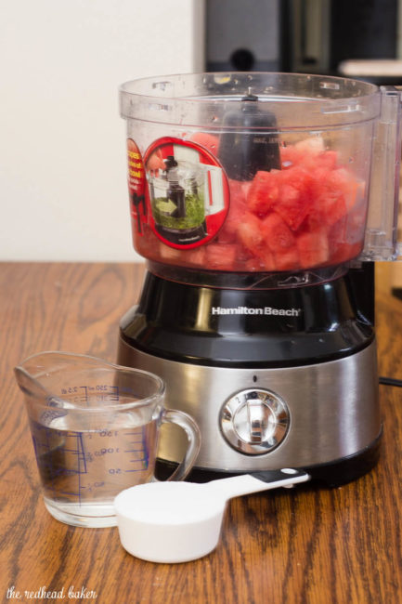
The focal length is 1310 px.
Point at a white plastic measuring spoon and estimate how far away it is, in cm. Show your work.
Location: (187, 514)
Edge pixels: (120, 536), (305, 473)
Size in the image = sqrt((305 - 120)^2 + (536 - 473)^2) = 195 px
Physical size ≈ 11.9 cm
Depth = focal length * physical size / size in the image = 1310 * 11.9 / 195 = 79.9 cm
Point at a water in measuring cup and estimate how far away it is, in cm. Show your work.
Location: (91, 463)
Edge pixels: (43, 485), (156, 433)
Size in the image = sqrt((156 - 43)^2 + (485 - 433)^2) = 124 px
Physical size ≈ 7.8 cm
Depth = focal length * physical size / size in the image = 1310 * 7.8 / 124 = 82.4 cm
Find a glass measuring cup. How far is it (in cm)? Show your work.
Location: (95, 431)
Edge pixels: (61, 353), (115, 524)
Size in the image = sqrt((115 - 61)^2 + (524 - 353)^2) = 179 px
Physical size ≈ 11.3 cm
Depth = focal length * physical size / size in the image = 1310 * 11.3 / 179 = 82.7 cm
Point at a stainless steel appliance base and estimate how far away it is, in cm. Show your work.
Location: (303, 392)
Edge pixels: (119, 361), (379, 414)
Size in the image = sqrt((379 - 119)^2 + (414 - 361)^2) = 265 px
Physical size ≈ 17.5 cm
Depth = focal length * physical size / size in the image = 1310 * 17.5 / 265 = 86.5 cm
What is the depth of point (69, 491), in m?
0.829
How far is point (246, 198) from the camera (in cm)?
84.9
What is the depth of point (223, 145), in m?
0.853
